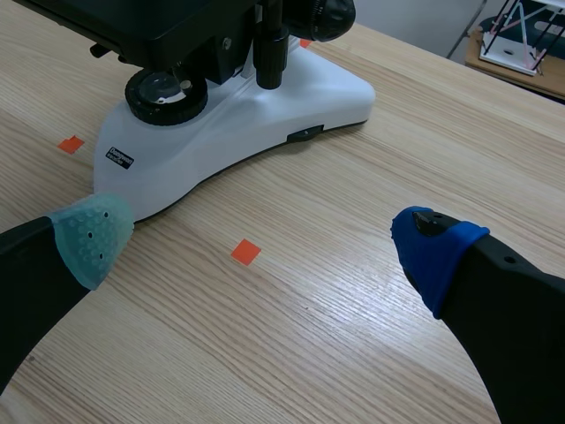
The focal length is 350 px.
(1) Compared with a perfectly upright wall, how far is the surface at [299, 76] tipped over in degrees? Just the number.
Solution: 77
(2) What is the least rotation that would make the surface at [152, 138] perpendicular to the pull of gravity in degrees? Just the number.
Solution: 29
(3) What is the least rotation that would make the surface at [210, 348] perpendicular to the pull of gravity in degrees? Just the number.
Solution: 0
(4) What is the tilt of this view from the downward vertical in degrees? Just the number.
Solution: 31
